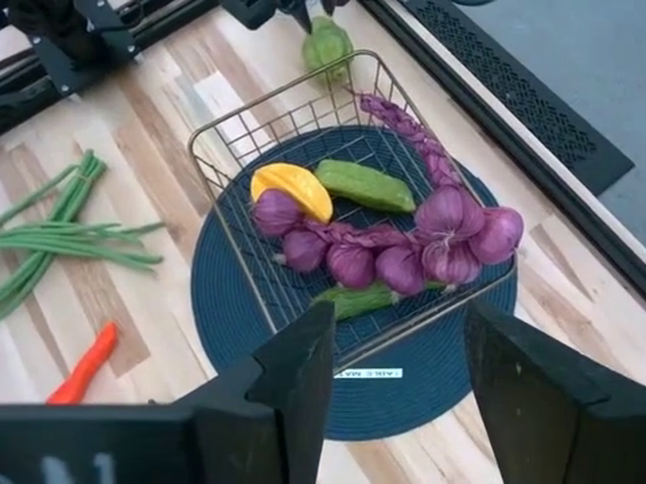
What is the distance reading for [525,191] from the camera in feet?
1.681

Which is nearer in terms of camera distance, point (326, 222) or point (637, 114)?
point (326, 222)

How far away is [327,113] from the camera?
588mm

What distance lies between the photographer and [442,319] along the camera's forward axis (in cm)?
48.4

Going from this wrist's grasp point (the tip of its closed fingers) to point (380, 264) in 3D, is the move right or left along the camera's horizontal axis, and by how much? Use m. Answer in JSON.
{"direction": "right", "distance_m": 0.038}

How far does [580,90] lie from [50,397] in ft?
5.557

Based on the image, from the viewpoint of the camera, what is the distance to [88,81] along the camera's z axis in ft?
2.107

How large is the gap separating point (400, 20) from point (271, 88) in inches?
8.08

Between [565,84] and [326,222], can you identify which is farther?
[565,84]

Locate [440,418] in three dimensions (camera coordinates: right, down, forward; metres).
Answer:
(0.126, 0.188, 0.451)

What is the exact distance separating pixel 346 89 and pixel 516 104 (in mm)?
441

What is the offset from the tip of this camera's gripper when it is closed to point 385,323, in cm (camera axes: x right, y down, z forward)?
(5.2, 7.3, 38.3)

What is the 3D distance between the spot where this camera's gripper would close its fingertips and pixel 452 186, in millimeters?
241

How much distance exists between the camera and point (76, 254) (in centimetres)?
57.6

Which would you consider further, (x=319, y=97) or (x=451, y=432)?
(x=319, y=97)

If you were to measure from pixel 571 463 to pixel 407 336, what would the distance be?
0.434 m

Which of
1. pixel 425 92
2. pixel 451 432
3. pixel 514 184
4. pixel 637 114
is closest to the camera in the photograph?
pixel 451 432

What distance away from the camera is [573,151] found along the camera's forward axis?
0.795 m

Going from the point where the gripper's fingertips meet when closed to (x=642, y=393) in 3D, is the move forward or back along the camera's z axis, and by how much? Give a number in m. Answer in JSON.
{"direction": "back", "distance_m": 0.050}

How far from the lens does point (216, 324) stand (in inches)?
20.48

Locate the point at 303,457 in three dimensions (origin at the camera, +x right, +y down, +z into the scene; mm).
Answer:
(-3, 38, 77)

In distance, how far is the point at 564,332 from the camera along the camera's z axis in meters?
0.456

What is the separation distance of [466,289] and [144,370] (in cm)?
38.2

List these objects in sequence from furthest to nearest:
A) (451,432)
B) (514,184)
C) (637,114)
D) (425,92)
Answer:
(637,114) → (425,92) → (514,184) → (451,432)

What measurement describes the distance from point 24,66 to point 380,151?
553 mm

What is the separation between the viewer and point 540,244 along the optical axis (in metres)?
0.490

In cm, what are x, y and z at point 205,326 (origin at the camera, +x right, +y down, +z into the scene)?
(-13.6, 9.9, 52.2)
